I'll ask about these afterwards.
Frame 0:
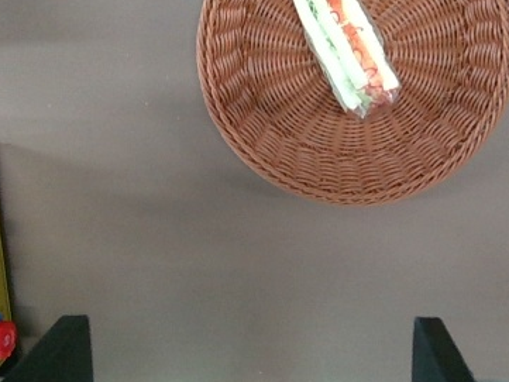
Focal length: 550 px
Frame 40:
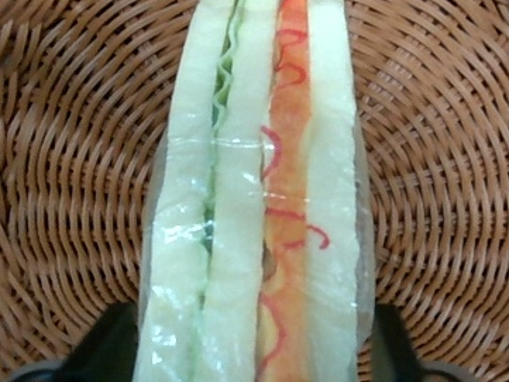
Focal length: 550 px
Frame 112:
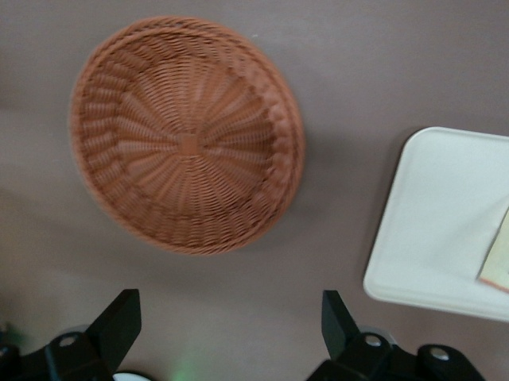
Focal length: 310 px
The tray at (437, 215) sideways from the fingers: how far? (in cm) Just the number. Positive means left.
-26.4
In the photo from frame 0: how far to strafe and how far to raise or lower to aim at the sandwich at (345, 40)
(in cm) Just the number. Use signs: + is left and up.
[-5.3, 9.3]
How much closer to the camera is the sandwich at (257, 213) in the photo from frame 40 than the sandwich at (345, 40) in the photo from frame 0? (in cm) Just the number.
32.3
